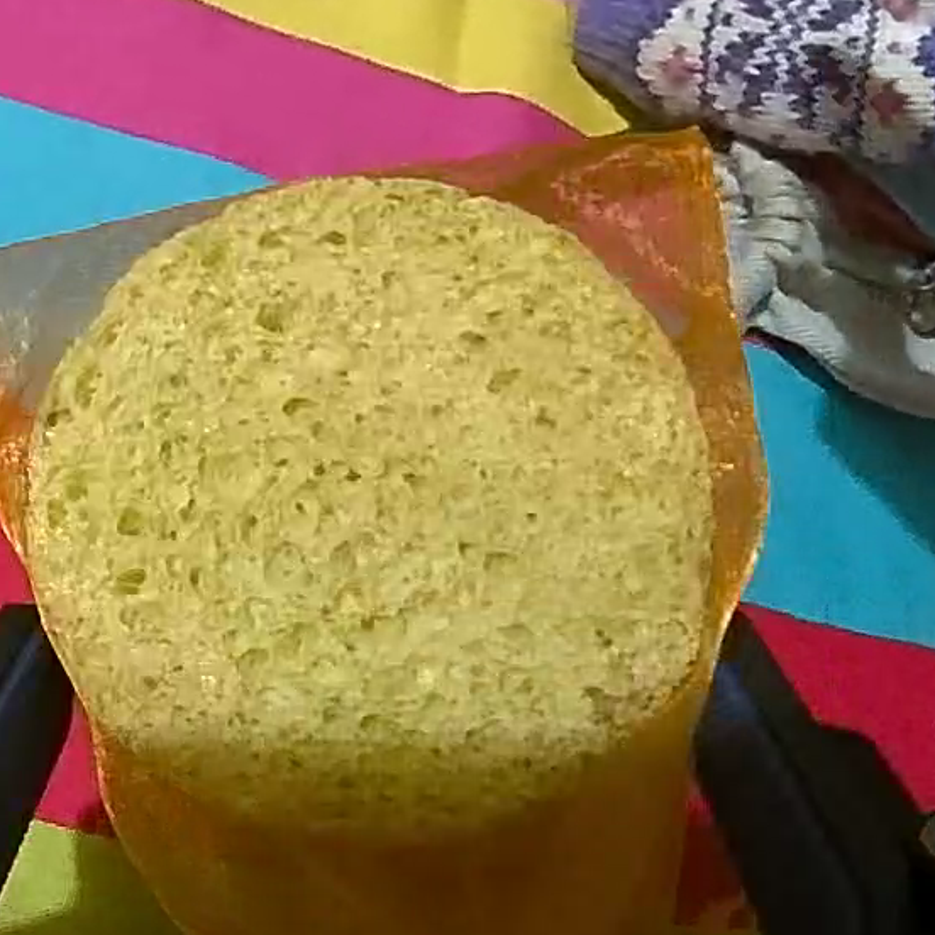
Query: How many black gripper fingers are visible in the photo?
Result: Two
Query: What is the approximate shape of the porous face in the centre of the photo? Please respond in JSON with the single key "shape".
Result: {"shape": "round"}
Query: Looking at the picture, what's the actual width of the thing seen at (371,461)? [inches]
Result: 2.9
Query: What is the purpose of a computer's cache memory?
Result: Cache memory stores frequently used data close to the processor so that it may be accessed more quickly.
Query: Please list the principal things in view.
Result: Porous yellow item, orange wrapper, gripper fingers, fabric items, multicoloured surface
